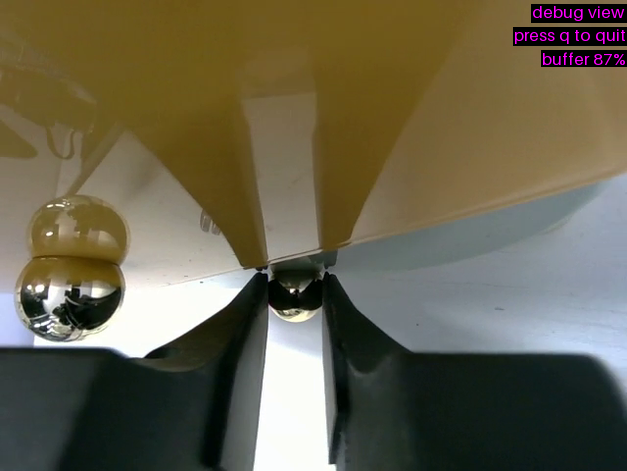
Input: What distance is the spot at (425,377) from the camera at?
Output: 33 mm
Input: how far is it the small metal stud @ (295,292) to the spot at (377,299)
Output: 65 mm
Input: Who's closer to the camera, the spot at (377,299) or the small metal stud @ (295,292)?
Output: The small metal stud @ (295,292)
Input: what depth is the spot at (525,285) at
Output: 145 mm
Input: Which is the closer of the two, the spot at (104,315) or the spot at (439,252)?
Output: The spot at (104,315)
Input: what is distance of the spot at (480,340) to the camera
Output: 154 mm
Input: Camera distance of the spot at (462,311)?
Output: 160 mm
